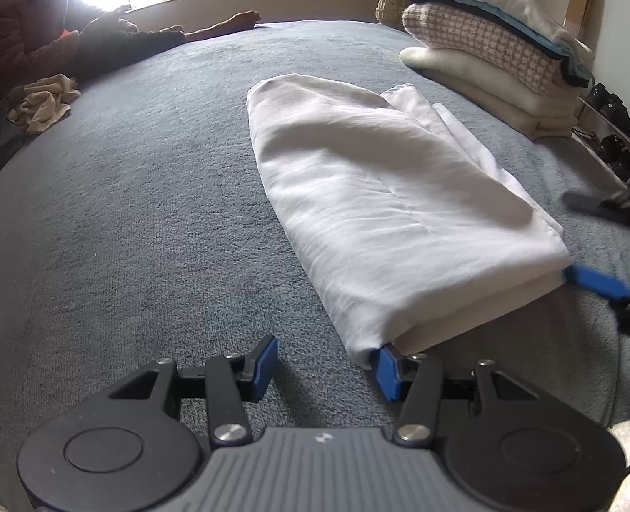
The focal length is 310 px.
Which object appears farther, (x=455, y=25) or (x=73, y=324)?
(x=455, y=25)

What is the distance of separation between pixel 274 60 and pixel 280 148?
359mm

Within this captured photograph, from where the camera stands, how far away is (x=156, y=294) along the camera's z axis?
170mm

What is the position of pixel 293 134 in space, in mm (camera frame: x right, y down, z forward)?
(-15, -84, 204)

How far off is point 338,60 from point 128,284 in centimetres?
48.1

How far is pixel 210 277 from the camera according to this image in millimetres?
180

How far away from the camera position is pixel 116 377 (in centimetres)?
13.5

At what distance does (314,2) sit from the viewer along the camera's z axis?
4.010 ft

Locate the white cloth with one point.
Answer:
[387, 201]

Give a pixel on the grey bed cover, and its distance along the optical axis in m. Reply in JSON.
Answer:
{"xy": [133, 234], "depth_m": 0.199}

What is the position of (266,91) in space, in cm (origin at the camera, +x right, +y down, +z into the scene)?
(-4.3, -14.2, 24.0)

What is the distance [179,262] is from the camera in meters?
0.186

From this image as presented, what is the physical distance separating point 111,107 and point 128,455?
1.621 feet

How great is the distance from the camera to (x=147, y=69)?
477 millimetres

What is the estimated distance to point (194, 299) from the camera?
0.170 m

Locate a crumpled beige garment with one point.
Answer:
(43, 103)

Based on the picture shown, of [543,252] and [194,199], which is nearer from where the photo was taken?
[543,252]

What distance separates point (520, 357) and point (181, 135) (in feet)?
1.136

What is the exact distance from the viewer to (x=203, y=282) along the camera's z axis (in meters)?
0.178

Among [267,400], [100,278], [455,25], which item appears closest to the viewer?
[267,400]
